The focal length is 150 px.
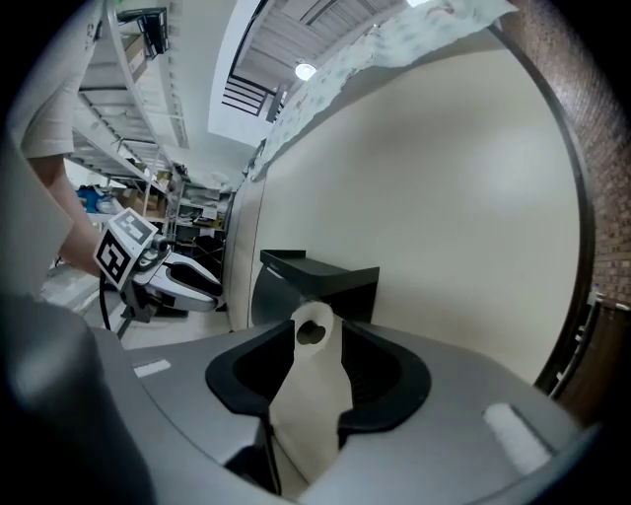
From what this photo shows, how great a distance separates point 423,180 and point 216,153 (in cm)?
348.5

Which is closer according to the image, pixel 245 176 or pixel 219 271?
pixel 245 176

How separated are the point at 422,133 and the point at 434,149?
0.108 ft

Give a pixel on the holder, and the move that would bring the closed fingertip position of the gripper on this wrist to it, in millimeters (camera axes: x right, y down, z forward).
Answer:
[320,278], offset (11, -26, 22)

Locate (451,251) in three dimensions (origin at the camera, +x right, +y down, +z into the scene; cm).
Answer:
(13.8, 0.4, 12.1)

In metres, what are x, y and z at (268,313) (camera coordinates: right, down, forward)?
(-0.064, 0.088, 0.185)

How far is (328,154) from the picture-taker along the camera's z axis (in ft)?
0.977

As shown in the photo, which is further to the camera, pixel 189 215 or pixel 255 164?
pixel 189 215

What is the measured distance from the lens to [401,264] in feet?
0.534

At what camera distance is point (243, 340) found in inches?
2.63

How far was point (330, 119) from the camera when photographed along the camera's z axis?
0.306 metres

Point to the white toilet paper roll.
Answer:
(314,395)

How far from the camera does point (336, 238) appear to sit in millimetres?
254

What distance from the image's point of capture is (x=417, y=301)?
142 mm

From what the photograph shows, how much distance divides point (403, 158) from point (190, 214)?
353.2 cm

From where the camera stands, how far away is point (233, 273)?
132.4 centimetres

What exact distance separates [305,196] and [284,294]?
259 millimetres

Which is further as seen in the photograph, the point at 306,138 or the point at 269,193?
the point at 269,193

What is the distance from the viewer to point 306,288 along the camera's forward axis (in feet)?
0.457
